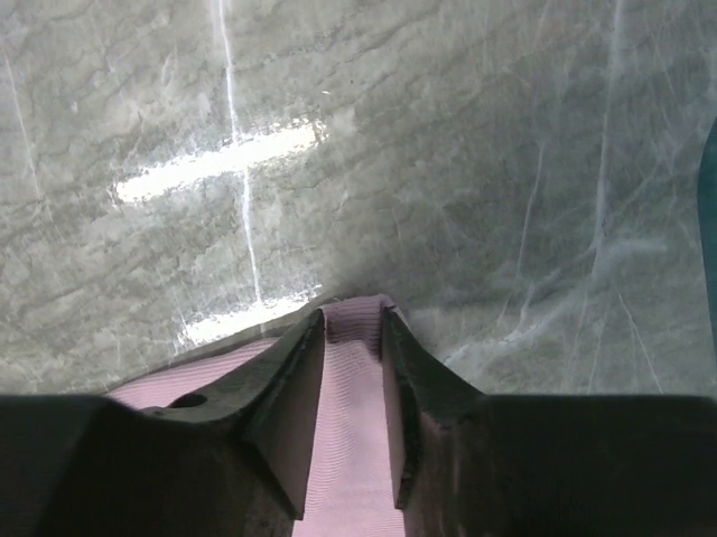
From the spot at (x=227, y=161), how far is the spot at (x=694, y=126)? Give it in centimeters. about 14.3 cm
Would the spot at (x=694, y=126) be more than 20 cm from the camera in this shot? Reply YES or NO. NO
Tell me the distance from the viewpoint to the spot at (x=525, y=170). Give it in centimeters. about 13.7 cm
